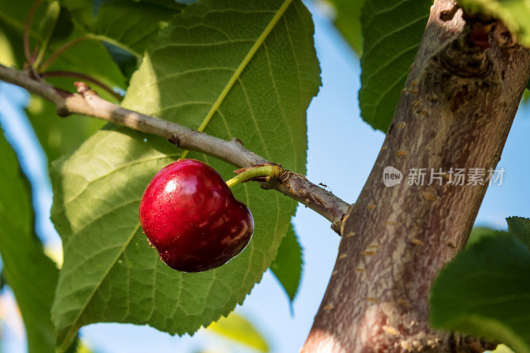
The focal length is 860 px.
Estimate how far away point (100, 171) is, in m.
0.227
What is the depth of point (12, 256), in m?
0.244
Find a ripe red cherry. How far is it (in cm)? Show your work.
Pixel: (194, 216)
Opposite edges: (154, 175), (232, 257)
Size in pixels = √((232 − 154)² + (257 − 175)²) = 113 px
True size ≈ 2.4 cm
Distance = focal length × true size ÷ size in pixels = 860 × 2.4 ÷ 113 = 18.3 cm
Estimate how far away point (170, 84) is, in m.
0.229
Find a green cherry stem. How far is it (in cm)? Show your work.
Pixel: (255, 173)
Opposite edges: (226, 181), (281, 167)
Size in pixels = √((281 − 226)² + (181 − 167)²) = 57 px
True size ≈ 1.1 cm
Distance = focal length × true size ÷ size in pixels = 860 × 1.1 ÷ 57 = 16.6 cm
